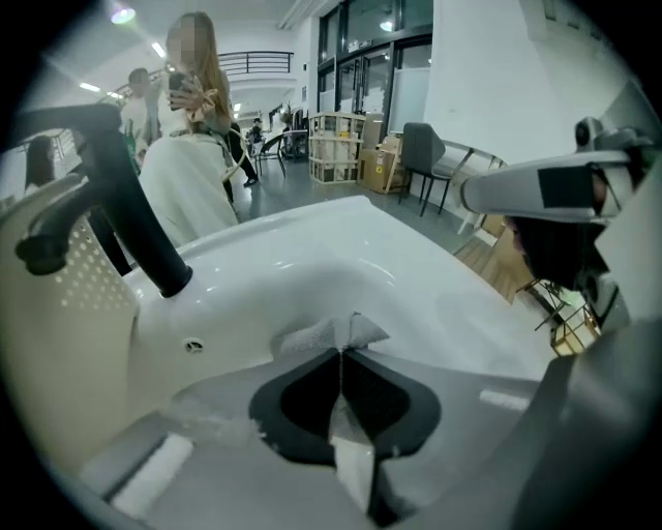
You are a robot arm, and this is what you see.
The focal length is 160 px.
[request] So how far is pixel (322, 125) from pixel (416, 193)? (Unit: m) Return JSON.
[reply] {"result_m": 1.47}
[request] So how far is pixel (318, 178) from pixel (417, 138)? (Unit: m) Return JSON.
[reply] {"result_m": 1.39}
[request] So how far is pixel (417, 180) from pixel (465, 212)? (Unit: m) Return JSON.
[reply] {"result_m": 0.76}
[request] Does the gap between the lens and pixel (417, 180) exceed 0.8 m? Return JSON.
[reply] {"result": true}
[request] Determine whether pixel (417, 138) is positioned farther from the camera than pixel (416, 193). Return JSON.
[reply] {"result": false}
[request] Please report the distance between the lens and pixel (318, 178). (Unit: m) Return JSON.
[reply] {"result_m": 1.99}
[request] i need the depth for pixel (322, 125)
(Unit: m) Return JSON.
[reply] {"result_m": 1.45}
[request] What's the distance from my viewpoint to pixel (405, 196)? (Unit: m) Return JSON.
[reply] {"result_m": 1.81}
